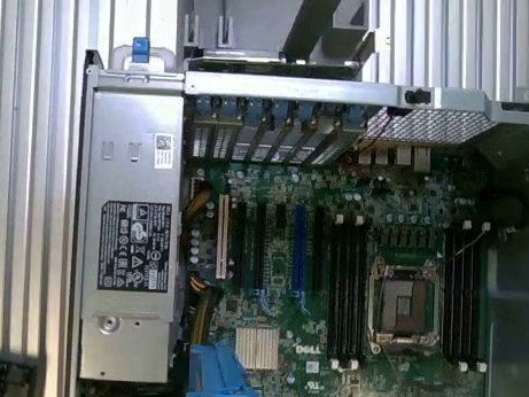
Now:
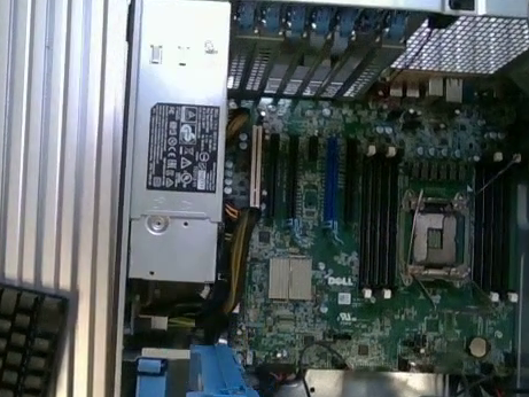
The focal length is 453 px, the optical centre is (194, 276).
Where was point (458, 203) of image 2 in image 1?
[427, 270]
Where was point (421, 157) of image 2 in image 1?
[391, 224]
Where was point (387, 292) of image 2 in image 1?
[354, 362]
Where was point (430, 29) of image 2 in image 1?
[388, 115]
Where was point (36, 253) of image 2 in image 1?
[3, 319]
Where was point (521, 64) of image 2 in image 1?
[488, 139]
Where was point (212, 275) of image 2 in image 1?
[164, 374]
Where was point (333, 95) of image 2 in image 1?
[302, 161]
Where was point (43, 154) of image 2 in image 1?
[10, 219]
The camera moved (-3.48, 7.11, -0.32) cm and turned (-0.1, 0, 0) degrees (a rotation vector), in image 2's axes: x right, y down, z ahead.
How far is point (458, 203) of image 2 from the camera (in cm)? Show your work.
Match in image 1: (427, 270)
Lens distortion: small
Corrected for the turn = (427, 270) rotated by (0.1, 0, 0) degrees = (427, 269)
Disparity in y = 269 − 203 = 66 px
Pixels from centre = 269 − 276 = -7 px
Depth = (focal length × move down − pixels from centre × move ahead) / disparity = (453 × 7.11 − (-7) × (-0.32)) / 66 = (3220.83 − 2.24) / 66 = 3218.59 / 66 = 48.8 cm
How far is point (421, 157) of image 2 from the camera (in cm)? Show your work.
Match in image 1: (391, 224)
Lens distortion: small
Corrected for the turn = (391, 224) rotated by (0.1, 0, 0) degrees = (391, 223)
Disparity in y = 223 − 157 = 66 px
Pixels from centre = 223 − 276 = -53 px
Depth = (focal length × move down − pixels from centre × move ahead) / disparity = (453 × 7.11 − (-53) × (-0.32)) / 66 = (3220.83 − 16.96) / 66 = 3203.87 / 66 = 48.5 cm
